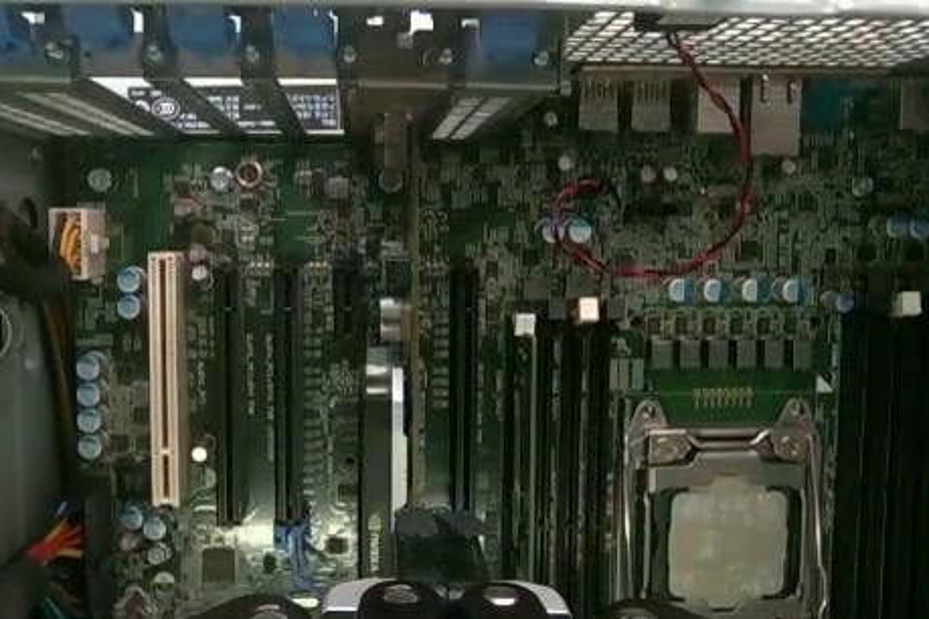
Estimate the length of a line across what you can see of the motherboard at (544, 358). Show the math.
True size ≈ 27.2 cm
Opposite edges: (79, 351), (838, 364)
Size in the image = √((838 - 79)² + (364 - 351)²) = 759 px
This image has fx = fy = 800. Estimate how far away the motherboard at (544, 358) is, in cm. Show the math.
Depth = focal length × true size / size in the image = 800 × 27.2 / 759 = 28.7 cm
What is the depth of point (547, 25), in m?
0.17
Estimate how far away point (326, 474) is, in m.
0.28
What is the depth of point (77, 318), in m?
0.28
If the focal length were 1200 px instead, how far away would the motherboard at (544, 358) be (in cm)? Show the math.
Depth = focal length × true size / size in the image = 1200 × 27.2 / 759 = 43.0 cm
